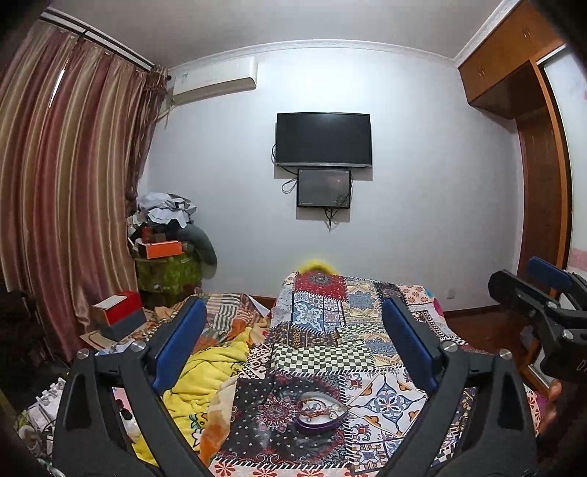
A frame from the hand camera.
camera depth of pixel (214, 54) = 1.59 m.
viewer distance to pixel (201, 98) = 1.73 m.
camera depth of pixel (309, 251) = 1.77 m.
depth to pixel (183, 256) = 1.59 m.
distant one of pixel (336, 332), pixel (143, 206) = Pixel (143, 206).
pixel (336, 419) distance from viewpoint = 0.30 m.
